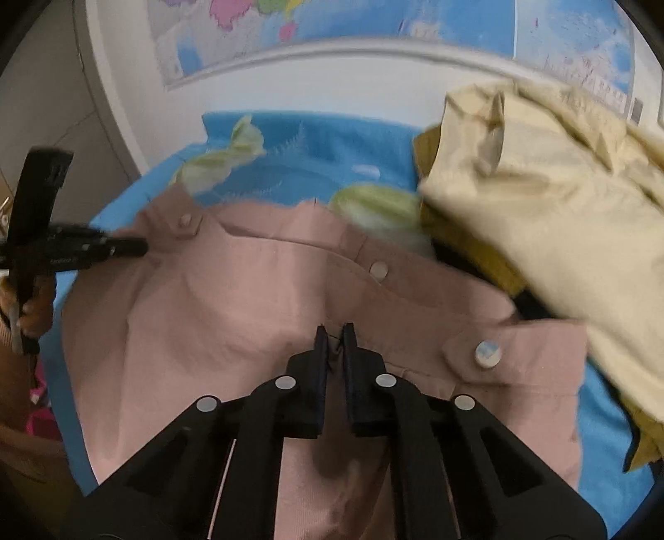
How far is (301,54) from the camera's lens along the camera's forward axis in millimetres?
248

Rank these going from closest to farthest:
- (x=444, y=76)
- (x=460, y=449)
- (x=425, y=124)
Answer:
(x=460, y=449)
(x=444, y=76)
(x=425, y=124)

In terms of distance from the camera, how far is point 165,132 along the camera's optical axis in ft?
2.113

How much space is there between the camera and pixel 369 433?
0.214 feet

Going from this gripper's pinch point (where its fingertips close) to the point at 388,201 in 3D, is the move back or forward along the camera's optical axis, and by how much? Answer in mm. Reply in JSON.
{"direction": "forward", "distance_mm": 118}

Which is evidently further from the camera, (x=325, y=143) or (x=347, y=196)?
(x=325, y=143)

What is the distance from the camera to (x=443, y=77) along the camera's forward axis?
185 millimetres

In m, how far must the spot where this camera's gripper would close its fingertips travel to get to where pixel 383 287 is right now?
0.043

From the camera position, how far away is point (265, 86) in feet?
1.053

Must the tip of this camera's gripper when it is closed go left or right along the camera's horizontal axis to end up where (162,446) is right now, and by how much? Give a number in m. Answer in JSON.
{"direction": "left", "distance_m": 0.045}

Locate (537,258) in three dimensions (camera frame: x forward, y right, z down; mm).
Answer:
(93, 99, -5)

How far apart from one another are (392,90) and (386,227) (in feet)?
0.539

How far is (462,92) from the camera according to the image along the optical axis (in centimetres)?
18.5

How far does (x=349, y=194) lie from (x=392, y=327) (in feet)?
0.558

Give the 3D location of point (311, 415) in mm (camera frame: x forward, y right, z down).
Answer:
(65, -6, 42)

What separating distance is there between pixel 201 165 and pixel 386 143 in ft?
1.004

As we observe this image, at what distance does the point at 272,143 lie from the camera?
38.5cm

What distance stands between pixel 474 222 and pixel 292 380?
11.7 cm

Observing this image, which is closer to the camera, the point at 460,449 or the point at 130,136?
the point at 460,449

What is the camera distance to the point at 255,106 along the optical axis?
36.6 cm

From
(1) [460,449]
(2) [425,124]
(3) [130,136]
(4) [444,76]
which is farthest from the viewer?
(3) [130,136]

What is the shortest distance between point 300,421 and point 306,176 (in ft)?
0.922

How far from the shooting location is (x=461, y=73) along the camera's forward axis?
170 millimetres

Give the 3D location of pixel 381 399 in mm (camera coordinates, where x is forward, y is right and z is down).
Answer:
(72, 16, 41)

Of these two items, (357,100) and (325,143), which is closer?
(357,100)

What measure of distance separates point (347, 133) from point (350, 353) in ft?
0.952

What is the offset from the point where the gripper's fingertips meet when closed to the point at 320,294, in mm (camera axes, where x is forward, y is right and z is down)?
(18, -7, -21)
